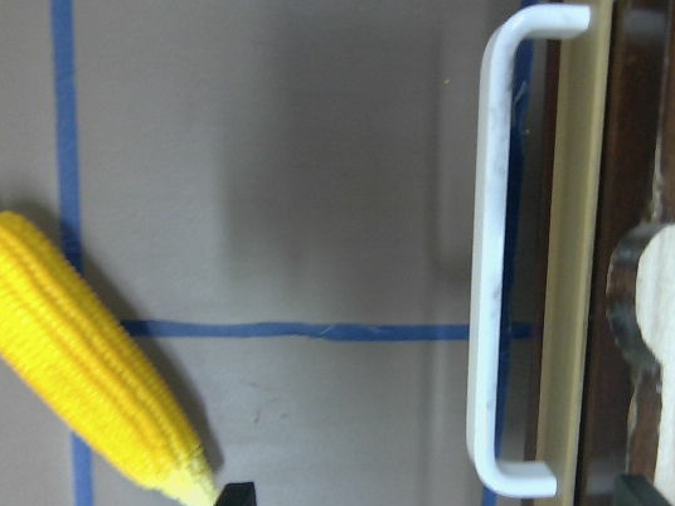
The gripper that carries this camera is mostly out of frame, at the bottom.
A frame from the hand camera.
the corn seen at (47,324) camera depth ... 10 inches
planar end effector move to the white handle seen at (550,22) ... right: 1 inch, then up: 5 inches
jaw alignment to the brass-coloured plate seen at (584,54) ... right: 2 inches, then up: 5 inches
